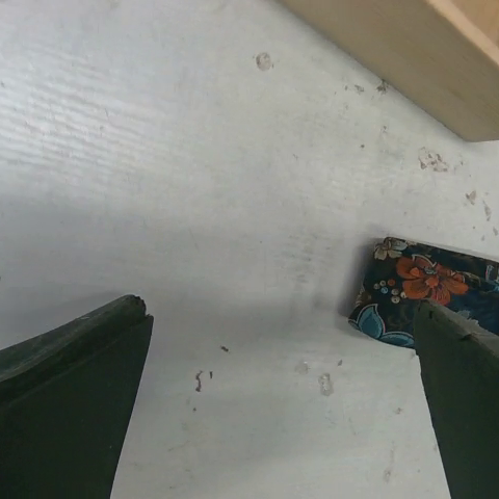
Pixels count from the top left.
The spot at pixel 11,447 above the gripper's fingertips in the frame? No.
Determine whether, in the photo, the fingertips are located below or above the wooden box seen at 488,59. Below.
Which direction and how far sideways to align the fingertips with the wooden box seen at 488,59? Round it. Right by 3 inches.
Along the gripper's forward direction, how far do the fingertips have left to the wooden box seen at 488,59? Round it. About 3 inches.
